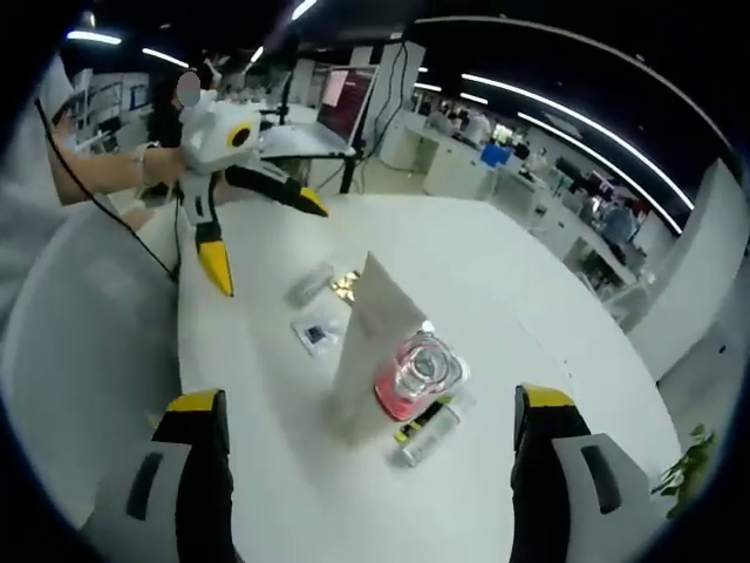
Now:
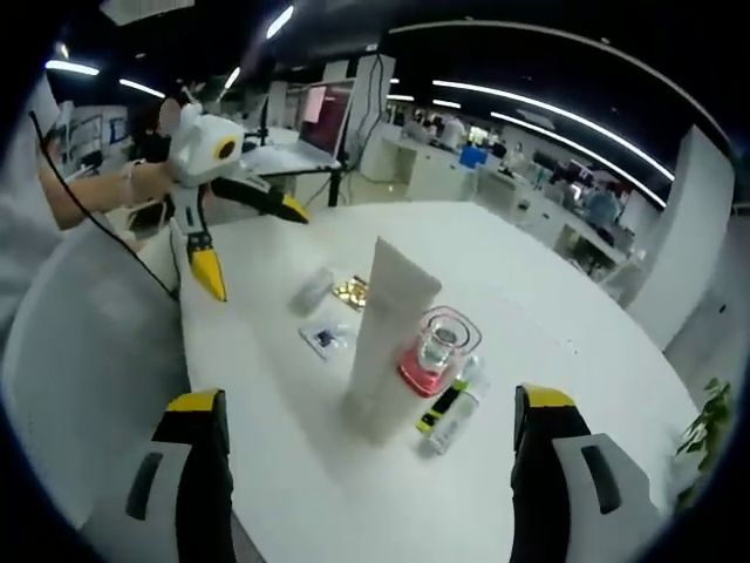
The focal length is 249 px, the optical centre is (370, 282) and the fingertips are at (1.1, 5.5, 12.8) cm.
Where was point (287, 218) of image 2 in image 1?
[304, 210]
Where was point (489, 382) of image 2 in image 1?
[474, 399]
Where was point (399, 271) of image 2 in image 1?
[386, 294]
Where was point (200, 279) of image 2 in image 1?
[207, 270]
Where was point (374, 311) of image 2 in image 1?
[358, 326]
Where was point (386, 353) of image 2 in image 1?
[368, 370]
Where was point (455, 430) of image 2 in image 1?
[432, 444]
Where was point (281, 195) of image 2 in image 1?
[299, 185]
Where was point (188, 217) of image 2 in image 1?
[197, 207]
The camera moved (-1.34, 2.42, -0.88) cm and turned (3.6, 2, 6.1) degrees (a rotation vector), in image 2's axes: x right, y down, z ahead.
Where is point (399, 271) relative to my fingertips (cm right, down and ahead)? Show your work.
Same point in image 1: (386, 294)
Lens distortion: small
With the camera's turn undone = (386, 294) rotated by (-3.6, -2, -6.1) degrees = (379, 308)
Parallax in y = 308 - 271 = 37 px
Pixels from centre = 308 - 282 = 26 px
Depth = (focal length × move down - pixels from centre × move ahead) / parallax = (249 × 2.42 - 26 × (-0.88)) / 37 = (602.58 - (-22.88)) / 37 = 625.46 / 37 = 16.9 cm
Right of the camera = (x - centre x) × depth / focal length = (399 - 370) × 16.9 / 249 = 2.0 cm
Down from the camera = (y - centre y) × depth / focal length = (271 - 282) × 16.9 / 249 = -0.7 cm
From the fingertips = (right, down, depth) - fingertips = (2.0, -0.7, 16.9) - (1.1, 5.5, 12.8) = (0.9, -6.2, 4.1) cm
Is that point where the fingertips would close? no
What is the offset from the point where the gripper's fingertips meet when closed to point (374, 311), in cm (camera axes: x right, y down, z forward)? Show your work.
Same point in image 1: (358, 326)
Lens distortion: small
With the camera's turn undone = (358, 326) rotated by (-3.6, -2, -6.1) degrees = (355, 344)
Parallax in y = 344 - 311 = 33 px
Pixels from centre = 344 - 282 = 62 px
Depth = (focal length × move down - pixels from centre × move ahead) / parallax = (249 × 2.42 - 62 × (-0.88)) / 33 = (602.58 - (-54.56)) / 33 = 657.14 / 33 = 19.9 cm
Right of the camera = (x - centre x) × depth / focal length = (374 - 370) × 19.9 / 249 = 0.3 cm
Down from the camera = (y - centre y) × depth / focal length = (311 - 282) × 19.9 / 249 = 2.3 cm
From the fingertips = (right, down, depth) - fingertips = (0.3, 2.3, 19.9) - (1.1, 5.5, 12.8) = (-0.8, -3.2, 7.1) cm
Is that point where the fingertips would close? no
